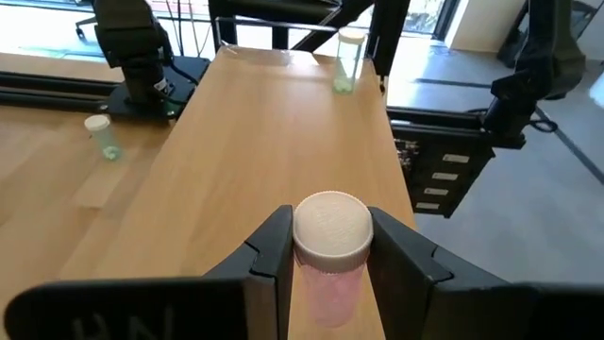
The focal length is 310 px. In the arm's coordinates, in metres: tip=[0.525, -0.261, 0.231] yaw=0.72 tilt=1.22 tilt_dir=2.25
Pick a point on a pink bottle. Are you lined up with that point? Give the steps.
Pink bottle: at (329, 247)
Where the gripper would land if it went straight down: (333, 226)
Gap right in the picture: about -0.003 m
Gap up in the picture: about -0.015 m
Picture right, in the arm's axes = (cos(yaw), sin(yaw)) = (cos(0.72), sin(0.72)) = (0.752, 0.659)
Picture up, in the arm's axes = (-sin(yaw), cos(yaw)) = (-0.659, 0.752)
Move = gap right * picture right + gap up * picture up = -0.003 * (0.752, 0.659) + (-0.015) * (-0.659, 0.752) = (0.008, -0.013) m
Target = tip + move = (0.525, -0.261) + (0.008, -0.013) = (0.533, -0.274) m
Distance to move = sqrt(0.008^2 + (-0.013)^2) = 0.015 m
Lined up (within 0.02 m)? 0.015 < 0.02, so yes
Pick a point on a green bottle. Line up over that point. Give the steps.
Green bottle: at (348, 62)
Where the gripper would land if it went straight down: (333, 226)
Gap right in the picture: about 0.036 m
Gap up in the picture: about 0.237 m
Picture right, in the arm's axes = (cos(yaw), sin(yaw)) = (cos(0.72), sin(0.72)) = (0.752, 0.659)
Picture up, in the arm's axes = (-sin(yaw), cos(yaw)) = (-0.659, 0.752)
Move = gap right * picture right + gap up * picture up = 0.036 * (0.752, 0.659) + 0.237 * (-0.659, 0.752) = (-0.129, 0.202) m
Target = tip + move = (0.525, -0.261) + (-0.129, 0.202) = (0.396, -0.059) m
Distance to move = sqrt((-0.129)^2 + 0.202^2) = 0.240 m
Lined up before moving (within 0.02 m)? 0.240 >= 0.02, so no
